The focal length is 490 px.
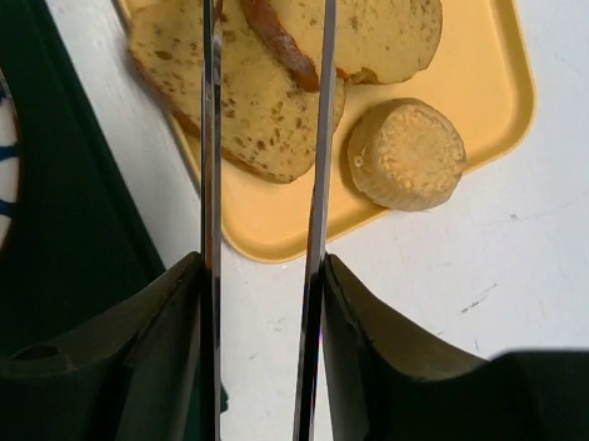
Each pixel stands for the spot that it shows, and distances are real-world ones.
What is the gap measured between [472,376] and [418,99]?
0.843 feet

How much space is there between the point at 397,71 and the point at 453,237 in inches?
5.27

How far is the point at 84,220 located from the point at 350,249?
0.157 metres

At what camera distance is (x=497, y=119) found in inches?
12.65

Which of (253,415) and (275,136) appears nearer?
(275,136)

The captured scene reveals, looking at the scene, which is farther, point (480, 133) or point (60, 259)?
point (480, 133)

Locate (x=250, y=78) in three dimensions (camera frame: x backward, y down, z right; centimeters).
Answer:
(-23.9, -7.0, -2.2)

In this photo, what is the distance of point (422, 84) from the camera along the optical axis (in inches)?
11.81

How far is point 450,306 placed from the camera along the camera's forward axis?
0.343 m

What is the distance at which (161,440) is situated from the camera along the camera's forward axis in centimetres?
9.6

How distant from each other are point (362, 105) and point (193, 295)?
19.8 centimetres

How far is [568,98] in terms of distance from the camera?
1.116 ft

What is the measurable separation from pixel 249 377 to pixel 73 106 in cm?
18.7

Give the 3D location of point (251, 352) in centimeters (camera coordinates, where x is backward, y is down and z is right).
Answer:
(-30.3, 8.1, -2.6)

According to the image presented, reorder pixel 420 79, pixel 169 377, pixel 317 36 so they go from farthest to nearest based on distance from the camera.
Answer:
pixel 420 79 > pixel 317 36 > pixel 169 377

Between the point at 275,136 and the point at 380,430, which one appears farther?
the point at 275,136

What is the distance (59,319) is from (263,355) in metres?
0.121

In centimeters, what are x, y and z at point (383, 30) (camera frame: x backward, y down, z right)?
(-24.4, -9.5, 4.4)

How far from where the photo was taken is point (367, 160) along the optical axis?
0.268m

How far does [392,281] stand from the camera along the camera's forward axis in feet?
1.063

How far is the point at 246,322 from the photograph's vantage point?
298 millimetres

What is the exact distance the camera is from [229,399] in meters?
0.303

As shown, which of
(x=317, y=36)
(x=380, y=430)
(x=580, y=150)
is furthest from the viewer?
(x=580, y=150)
